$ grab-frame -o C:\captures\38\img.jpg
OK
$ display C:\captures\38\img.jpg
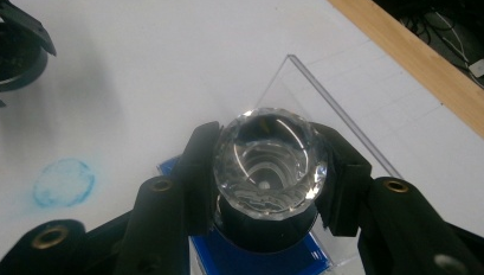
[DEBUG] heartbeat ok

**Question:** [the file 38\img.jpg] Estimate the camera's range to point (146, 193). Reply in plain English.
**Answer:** That's 69 mm.

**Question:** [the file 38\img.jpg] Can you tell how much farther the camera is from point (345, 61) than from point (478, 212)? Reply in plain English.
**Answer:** It's 86 mm farther away.

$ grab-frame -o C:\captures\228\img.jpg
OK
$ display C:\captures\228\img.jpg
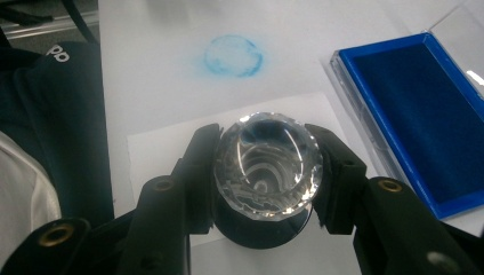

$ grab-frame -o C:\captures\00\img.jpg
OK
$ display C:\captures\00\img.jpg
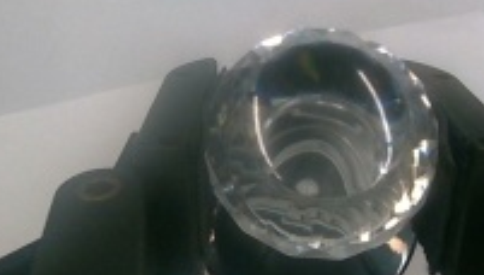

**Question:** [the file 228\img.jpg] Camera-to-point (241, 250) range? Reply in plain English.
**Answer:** Around 148 mm.

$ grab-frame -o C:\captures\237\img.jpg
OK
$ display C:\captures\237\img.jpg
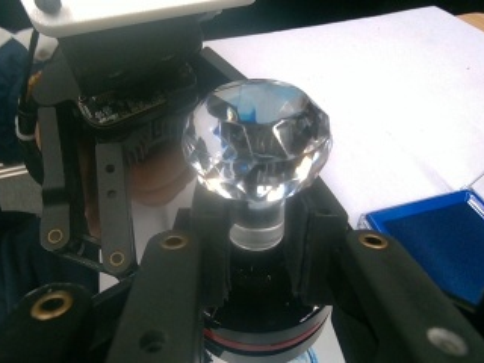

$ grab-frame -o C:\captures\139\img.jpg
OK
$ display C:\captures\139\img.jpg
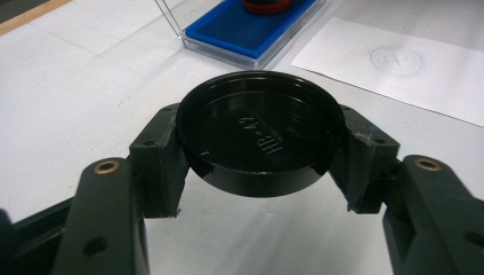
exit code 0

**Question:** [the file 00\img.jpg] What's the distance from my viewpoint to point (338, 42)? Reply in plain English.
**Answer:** Point (338, 42) sits about 85 mm away.

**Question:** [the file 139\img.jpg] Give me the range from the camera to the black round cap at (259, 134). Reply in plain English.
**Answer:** Its depth is about 107 mm.

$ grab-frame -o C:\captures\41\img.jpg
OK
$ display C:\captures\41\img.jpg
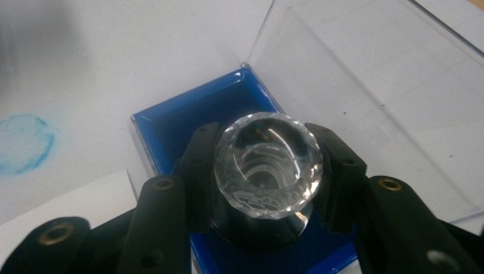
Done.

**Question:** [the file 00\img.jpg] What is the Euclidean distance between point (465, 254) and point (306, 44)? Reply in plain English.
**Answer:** It's about 41 mm.

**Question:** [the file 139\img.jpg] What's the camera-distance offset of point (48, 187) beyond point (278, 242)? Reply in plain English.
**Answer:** Looks like 33 mm.

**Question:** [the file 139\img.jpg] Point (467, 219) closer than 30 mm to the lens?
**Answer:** nope

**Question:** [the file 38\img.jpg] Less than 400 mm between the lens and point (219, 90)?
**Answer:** yep

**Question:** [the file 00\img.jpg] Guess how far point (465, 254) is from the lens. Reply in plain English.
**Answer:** The depth is 80 mm.

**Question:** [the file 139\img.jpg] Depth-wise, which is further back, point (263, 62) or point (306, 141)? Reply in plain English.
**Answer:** I think point (263, 62).

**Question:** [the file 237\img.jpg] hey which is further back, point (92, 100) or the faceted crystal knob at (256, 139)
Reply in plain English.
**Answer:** The farther one is point (92, 100).

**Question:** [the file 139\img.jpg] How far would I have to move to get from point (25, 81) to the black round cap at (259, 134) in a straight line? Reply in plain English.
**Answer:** Best guess: 257 mm.

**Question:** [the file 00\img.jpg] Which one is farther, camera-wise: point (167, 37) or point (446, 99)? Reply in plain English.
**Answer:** Point (167, 37) is farther.

